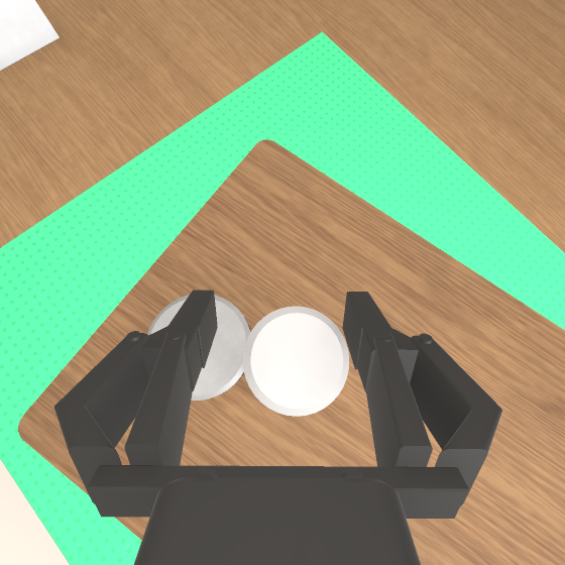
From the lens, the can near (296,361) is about 14.7cm away.
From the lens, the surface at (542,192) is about 126.4cm away.
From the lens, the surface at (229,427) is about 26.2cm away.
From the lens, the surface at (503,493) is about 26.1cm away.
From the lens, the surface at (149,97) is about 127.7cm away.
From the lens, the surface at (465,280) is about 30.3cm away.
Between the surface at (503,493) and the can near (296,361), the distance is 25.8cm.
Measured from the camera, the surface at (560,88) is 139.4cm away.
